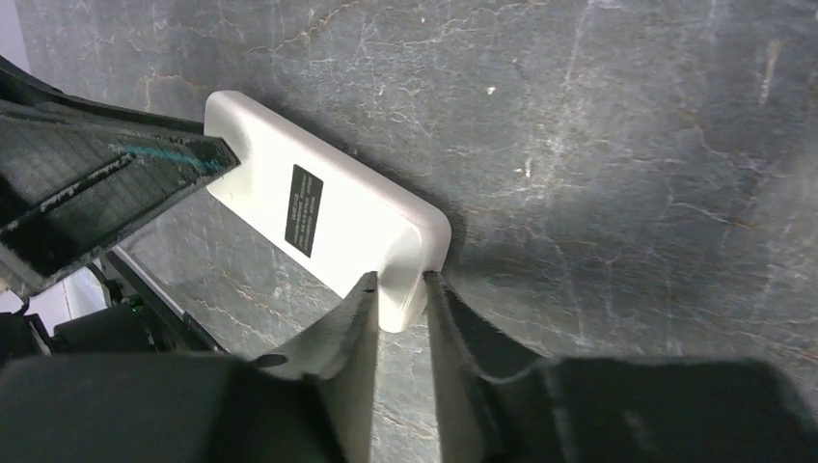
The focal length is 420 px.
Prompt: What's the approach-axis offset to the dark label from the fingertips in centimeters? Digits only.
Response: 3.8

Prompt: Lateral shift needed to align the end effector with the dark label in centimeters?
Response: 3.8 to the left

